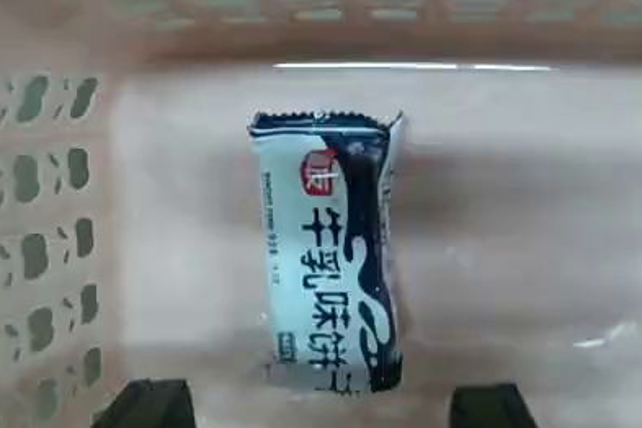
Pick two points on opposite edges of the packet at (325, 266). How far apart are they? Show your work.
True size ≈ 8.8 cm
Edge pixels: (325, 113), (326, 389)
Size in pixels = sqrt((326 - 325)^2 + (389 - 113)^2) = 276 px
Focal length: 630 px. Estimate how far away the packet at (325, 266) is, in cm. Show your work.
Distance = focal length * true size / size in pixels = 630 * 8.8 / 276 = 20.1 cm
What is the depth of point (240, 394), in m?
0.228
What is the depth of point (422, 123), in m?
0.209
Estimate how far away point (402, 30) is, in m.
0.194
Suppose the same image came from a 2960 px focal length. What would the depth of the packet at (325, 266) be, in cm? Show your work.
Distance = focal length * true size / size in pixels = 2960 * 8.8 / 276 = 94.4 cm
